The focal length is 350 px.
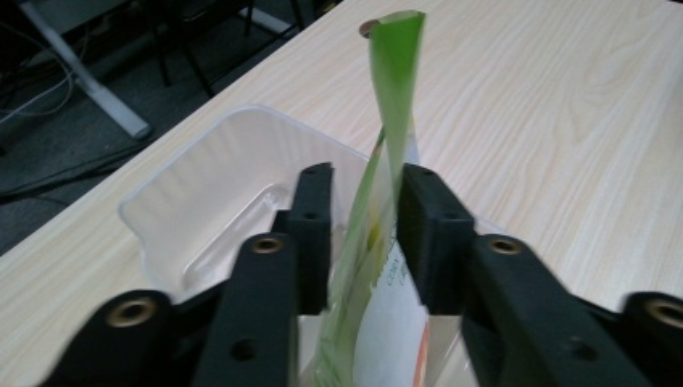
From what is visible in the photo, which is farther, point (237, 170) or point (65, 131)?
point (65, 131)

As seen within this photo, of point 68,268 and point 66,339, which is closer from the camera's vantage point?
point 66,339

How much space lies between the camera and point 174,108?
138.9 centimetres

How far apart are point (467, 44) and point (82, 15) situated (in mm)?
1488

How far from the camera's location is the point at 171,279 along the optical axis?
28.1 centimetres

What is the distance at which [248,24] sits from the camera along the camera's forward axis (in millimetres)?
1602

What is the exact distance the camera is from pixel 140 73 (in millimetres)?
1526

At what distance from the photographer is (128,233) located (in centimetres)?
32.3

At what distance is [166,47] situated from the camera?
1.56m

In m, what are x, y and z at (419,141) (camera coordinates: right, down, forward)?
(0.079, -0.054, 0.355)

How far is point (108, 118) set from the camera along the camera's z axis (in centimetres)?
138.5

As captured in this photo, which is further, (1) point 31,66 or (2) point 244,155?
(1) point 31,66

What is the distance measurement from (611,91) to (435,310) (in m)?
0.42

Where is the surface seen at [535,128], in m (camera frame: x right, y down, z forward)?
(0.197, -0.067, 0.353)

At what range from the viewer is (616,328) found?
0.208ft

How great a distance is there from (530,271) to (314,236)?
0.04 m

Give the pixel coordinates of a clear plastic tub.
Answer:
[202, 194]

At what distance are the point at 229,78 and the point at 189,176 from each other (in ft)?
4.41
